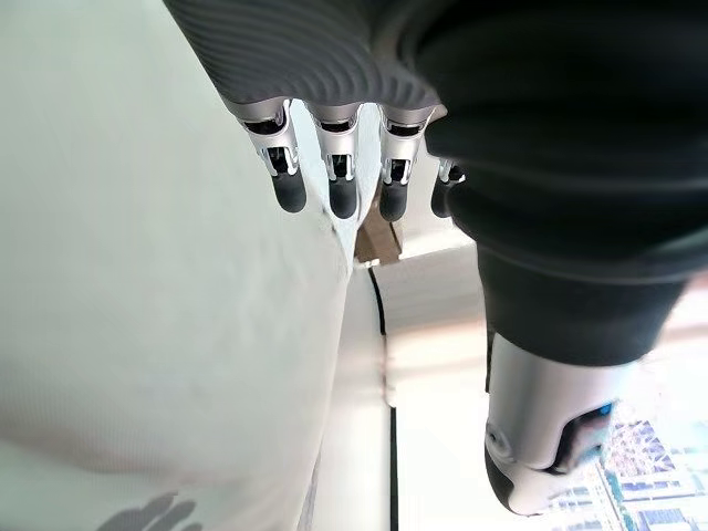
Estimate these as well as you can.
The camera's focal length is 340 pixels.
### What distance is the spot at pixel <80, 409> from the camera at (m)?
The spot at pixel <80, 409> sits about 0.229 m away.

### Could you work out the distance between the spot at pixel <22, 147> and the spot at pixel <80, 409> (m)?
0.172 m

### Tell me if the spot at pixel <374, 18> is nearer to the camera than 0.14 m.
yep

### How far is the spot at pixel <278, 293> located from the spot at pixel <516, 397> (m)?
They're about 0.389 m apart.

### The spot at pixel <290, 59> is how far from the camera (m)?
0.074 m, roughly.

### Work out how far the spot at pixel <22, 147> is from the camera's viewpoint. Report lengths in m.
Around 0.206 m.

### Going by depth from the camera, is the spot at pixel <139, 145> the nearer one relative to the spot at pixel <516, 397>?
nope

